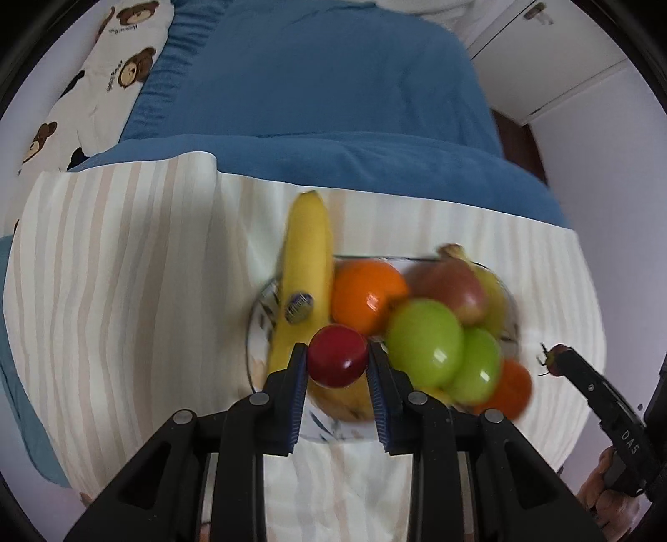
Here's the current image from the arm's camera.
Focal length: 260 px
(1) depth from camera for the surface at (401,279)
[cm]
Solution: Around 18.2 centimeters
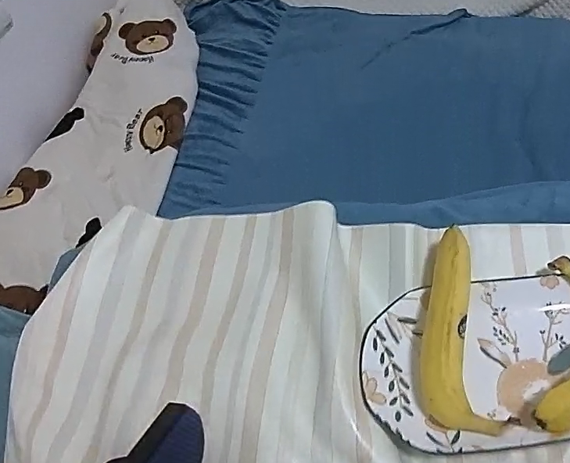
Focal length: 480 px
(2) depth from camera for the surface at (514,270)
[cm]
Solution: Around 39.6 centimeters
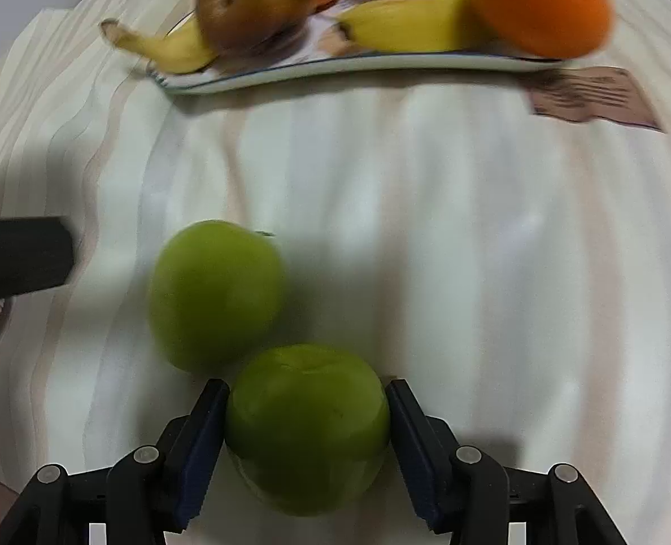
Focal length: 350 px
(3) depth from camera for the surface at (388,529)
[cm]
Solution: Around 9.9 centimeters
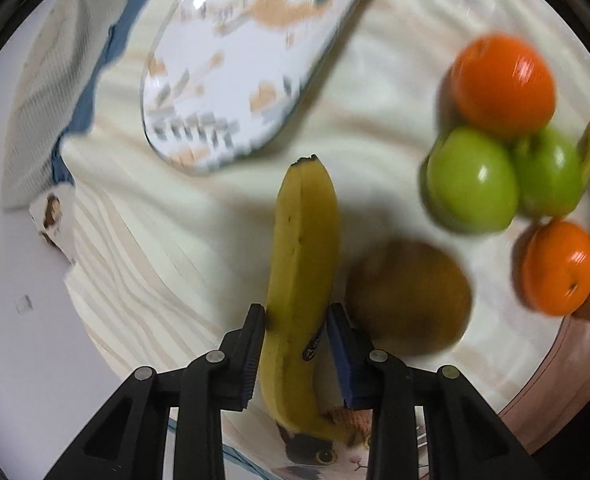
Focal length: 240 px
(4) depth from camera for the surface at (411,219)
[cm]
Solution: Around 10.9 centimeters
